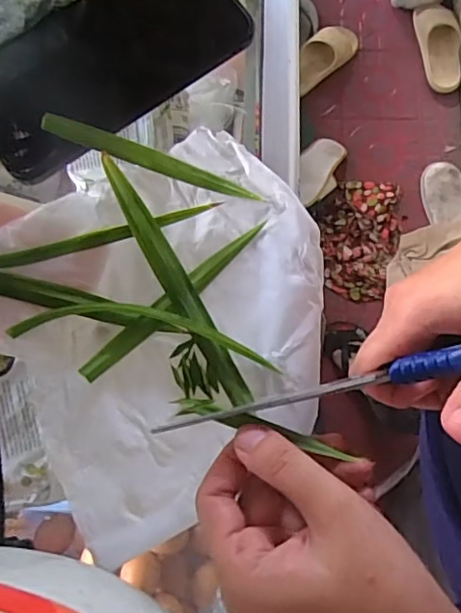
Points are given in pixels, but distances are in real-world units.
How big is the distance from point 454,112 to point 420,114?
84mm

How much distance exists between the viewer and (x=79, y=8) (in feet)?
1.09

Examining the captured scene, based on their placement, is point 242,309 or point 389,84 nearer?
point 242,309

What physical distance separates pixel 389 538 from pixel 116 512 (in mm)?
136

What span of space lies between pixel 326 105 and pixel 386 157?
0.20 metres

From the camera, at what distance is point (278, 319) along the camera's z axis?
30.3 cm

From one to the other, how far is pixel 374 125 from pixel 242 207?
1.15 meters

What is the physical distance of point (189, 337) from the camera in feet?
0.99

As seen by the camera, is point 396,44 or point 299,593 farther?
point 396,44

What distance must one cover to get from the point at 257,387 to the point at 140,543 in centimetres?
9.2

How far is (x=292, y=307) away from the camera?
30.6 cm

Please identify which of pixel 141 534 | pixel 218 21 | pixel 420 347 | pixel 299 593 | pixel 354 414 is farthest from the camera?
pixel 354 414

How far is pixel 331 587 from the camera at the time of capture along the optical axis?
8.51 inches

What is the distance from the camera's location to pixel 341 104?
4.415 ft

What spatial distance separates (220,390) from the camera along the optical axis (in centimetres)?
30.0

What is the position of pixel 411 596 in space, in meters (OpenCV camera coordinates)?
(0.066, 0.105, 0.213)

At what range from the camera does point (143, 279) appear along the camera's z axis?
0.31 m

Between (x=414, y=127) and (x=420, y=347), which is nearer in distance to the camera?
(x=420, y=347)

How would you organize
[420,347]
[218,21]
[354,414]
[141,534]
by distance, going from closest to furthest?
[420,347]
[141,534]
[218,21]
[354,414]

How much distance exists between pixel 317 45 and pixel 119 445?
4.191 feet

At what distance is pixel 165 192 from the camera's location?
32.1cm

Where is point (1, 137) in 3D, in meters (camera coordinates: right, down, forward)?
(-0.130, -0.097, 0.321)

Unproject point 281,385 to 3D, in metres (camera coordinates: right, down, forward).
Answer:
(0.026, 0.040, 0.296)
